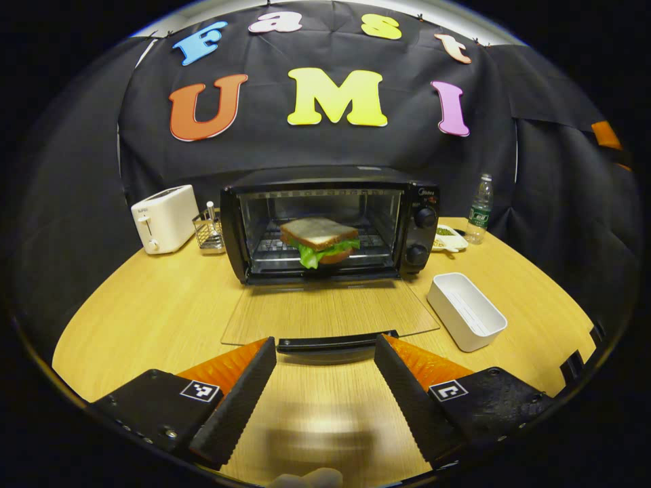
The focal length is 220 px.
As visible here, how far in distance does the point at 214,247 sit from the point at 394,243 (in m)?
0.373

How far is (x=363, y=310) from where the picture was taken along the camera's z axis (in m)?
0.294

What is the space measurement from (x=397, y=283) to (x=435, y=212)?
0.149 metres

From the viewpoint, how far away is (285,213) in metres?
0.505

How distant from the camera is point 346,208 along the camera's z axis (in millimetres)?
507

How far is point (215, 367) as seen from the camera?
0.286 ft

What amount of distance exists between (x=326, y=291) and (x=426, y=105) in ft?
2.585

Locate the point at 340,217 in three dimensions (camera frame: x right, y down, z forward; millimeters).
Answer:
(36, -70, 505)

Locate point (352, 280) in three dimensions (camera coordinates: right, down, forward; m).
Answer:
(0.043, 0.066, 0.338)

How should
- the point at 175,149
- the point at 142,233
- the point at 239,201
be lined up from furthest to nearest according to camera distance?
the point at 175,149, the point at 142,233, the point at 239,201

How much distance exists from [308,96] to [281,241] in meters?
0.554

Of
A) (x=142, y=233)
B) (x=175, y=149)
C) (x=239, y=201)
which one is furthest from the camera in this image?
(x=175, y=149)

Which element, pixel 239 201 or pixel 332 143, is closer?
pixel 239 201

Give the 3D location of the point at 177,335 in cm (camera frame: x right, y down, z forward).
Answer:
(-21.4, 14.6, 23.0)

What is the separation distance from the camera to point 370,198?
0.451 meters

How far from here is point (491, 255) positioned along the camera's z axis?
0.420 m

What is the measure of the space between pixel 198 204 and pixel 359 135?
23.27 inches

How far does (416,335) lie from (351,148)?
61.8 centimetres

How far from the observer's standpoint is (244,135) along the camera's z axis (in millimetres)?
569

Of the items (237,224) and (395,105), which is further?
(395,105)

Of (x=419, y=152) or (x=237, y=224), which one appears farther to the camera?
(x=419, y=152)

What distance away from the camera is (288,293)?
0.332 m

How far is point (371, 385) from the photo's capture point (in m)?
0.179
